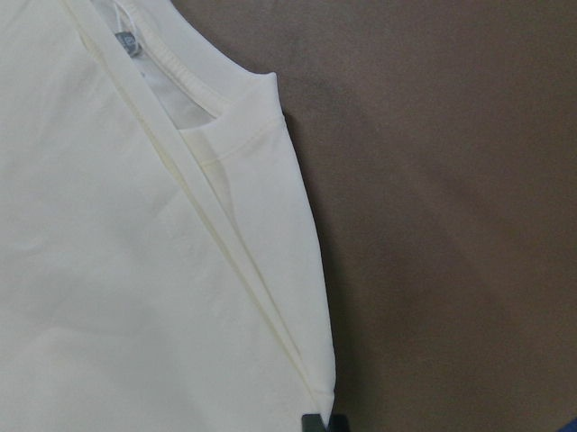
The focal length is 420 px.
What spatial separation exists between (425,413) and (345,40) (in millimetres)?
182

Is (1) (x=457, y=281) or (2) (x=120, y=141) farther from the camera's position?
(2) (x=120, y=141)

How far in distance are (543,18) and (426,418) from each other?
7.49 inches

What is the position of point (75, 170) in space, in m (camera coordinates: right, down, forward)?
(-0.122, -0.025, 0.237)

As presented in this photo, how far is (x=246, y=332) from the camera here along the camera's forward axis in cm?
20.4

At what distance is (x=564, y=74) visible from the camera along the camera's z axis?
0.187m

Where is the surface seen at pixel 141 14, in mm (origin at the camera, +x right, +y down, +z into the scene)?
(-84, -114, 237)

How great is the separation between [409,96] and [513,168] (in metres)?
0.058

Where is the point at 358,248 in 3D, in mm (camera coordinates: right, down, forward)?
(33, 16, 200)

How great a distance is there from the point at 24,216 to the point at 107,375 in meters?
0.105

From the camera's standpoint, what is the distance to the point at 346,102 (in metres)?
0.208

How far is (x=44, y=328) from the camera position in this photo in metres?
0.232

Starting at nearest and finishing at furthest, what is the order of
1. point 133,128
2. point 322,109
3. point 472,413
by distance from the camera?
point 472,413 < point 322,109 < point 133,128

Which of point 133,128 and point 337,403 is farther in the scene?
point 133,128

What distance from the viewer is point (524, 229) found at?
0.185 m

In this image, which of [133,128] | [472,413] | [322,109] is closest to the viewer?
[472,413]

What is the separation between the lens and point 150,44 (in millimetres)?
236

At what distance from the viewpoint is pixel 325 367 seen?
17.3 centimetres

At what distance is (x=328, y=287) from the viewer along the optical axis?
0.659ft

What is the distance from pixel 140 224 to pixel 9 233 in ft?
0.281

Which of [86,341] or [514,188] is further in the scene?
[86,341]

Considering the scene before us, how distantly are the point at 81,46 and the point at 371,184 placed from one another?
18.7 centimetres

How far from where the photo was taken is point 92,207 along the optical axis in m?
0.233
